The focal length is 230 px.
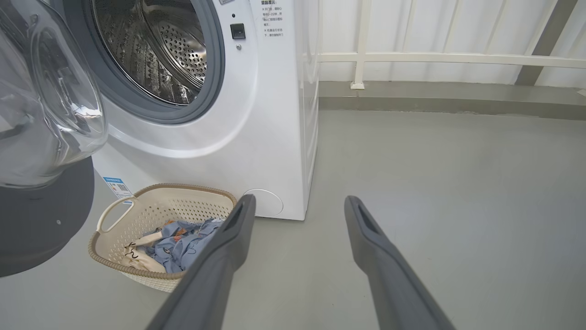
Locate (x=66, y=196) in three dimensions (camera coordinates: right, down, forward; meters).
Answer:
(-0.331, 0.048, 0.325)

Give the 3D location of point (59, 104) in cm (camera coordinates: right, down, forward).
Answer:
(-29.0, -7.4, 27.4)

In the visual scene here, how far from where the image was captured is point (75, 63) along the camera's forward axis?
30.6 cm

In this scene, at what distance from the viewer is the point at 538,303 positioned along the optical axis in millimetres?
406

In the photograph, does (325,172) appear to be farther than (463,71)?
No

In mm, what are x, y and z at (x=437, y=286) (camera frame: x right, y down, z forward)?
(294, 247, 453)

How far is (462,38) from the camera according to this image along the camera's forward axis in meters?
0.991

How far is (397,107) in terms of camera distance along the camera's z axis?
42.95 inches

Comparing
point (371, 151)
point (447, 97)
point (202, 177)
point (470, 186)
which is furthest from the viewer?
point (447, 97)

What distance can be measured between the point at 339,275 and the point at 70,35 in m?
0.618

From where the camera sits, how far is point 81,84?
12.12 inches

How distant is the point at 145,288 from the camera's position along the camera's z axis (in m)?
0.498

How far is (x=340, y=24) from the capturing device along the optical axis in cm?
100.4

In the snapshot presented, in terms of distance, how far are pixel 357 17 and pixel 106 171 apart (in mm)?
1081

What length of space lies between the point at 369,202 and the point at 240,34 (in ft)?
1.718

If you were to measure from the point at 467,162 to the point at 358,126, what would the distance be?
425 mm

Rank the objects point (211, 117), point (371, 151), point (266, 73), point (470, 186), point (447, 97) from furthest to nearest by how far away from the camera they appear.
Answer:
point (447, 97)
point (371, 151)
point (470, 186)
point (211, 117)
point (266, 73)

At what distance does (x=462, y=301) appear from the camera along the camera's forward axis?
1.397 ft

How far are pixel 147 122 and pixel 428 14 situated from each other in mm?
1155

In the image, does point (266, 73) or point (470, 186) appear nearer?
point (266, 73)

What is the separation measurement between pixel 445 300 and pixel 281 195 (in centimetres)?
38.7

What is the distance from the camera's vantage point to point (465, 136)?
89.0 centimetres

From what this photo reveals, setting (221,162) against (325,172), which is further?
(325,172)
